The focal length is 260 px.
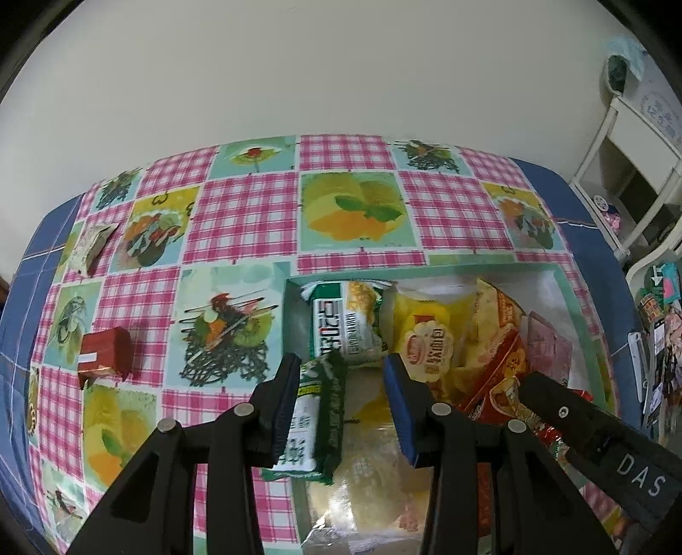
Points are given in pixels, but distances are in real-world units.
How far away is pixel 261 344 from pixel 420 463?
165 mm

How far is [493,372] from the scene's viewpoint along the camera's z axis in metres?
0.145

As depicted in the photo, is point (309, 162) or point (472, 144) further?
point (472, 144)

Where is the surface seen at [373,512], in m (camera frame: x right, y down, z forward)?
(0.018, 0.116, 0.103)

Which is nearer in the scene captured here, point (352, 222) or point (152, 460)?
point (152, 460)

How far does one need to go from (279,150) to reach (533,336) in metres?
0.366

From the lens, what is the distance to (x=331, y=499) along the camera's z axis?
10.7 centimetres

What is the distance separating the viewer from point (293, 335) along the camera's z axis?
0.598 ft

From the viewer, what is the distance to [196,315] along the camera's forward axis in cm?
21.3

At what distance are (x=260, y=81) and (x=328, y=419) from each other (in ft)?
1.276

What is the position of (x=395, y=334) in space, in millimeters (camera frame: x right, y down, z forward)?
(40, 29, 182)

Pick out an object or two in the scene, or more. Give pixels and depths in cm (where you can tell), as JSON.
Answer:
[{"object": "small red packet", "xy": [106, 354]}, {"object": "pink-check fruit-print cloth", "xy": [247, 213], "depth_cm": 26.3}]

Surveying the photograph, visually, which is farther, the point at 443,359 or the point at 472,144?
the point at 472,144

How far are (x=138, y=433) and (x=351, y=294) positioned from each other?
0.737 ft

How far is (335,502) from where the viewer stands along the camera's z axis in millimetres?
105

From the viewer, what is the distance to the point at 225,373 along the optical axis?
0.190 metres

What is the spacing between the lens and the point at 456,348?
0.157m

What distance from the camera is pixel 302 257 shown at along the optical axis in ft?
0.798
